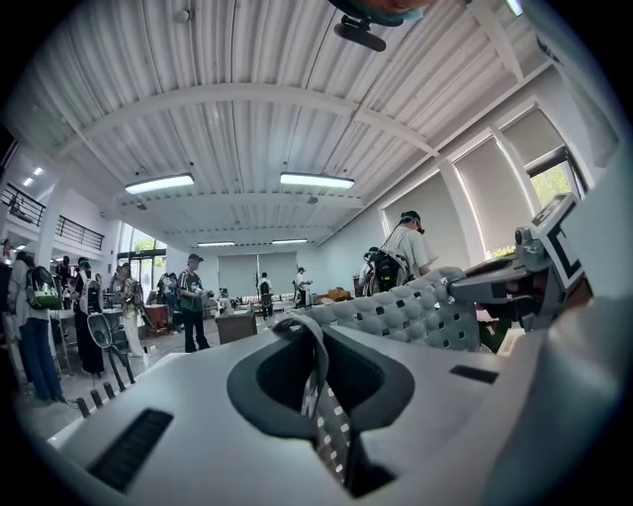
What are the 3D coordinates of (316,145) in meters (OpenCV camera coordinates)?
(0.026, -1.518, 1.840)

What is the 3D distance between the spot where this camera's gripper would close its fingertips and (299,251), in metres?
5.112

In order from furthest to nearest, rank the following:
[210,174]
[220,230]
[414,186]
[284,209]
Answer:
1. [220,230]
2. [284,209]
3. [414,186]
4. [210,174]

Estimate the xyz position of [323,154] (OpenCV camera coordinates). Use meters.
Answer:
(0.148, -1.498, 2.022)

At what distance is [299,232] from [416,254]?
163.58 inches

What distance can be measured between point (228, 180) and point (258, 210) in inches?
48.13

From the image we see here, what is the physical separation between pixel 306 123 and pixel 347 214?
300.6 cm

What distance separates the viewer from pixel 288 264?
516.0 cm

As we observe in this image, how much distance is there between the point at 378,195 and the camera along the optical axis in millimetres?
2955

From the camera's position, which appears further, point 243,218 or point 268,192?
point 243,218

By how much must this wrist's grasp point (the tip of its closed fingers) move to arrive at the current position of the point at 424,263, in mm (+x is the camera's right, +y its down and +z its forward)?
(757, 18, 785)

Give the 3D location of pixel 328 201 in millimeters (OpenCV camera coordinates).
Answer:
(321, -1142, 3154)

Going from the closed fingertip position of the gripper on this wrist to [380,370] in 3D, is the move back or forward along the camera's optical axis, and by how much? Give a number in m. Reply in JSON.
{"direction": "back", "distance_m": 0.054}

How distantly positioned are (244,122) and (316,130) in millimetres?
888

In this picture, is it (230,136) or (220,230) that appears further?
(220,230)

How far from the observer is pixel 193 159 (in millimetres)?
1578

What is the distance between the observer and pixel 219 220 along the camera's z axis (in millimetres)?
3527

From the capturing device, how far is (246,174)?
2178mm

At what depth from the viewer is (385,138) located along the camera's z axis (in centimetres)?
173.1

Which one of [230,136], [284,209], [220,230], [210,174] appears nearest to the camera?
[230,136]

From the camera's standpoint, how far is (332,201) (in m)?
3.188

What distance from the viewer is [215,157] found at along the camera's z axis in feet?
5.512

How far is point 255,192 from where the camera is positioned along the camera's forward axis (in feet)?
8.798

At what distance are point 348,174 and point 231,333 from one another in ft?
10.382

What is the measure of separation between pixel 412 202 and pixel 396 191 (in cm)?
42.7

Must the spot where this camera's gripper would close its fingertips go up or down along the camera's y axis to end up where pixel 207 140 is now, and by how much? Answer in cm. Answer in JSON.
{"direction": "up", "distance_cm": 148.2}

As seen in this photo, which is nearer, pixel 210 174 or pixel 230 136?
pixel 230 136
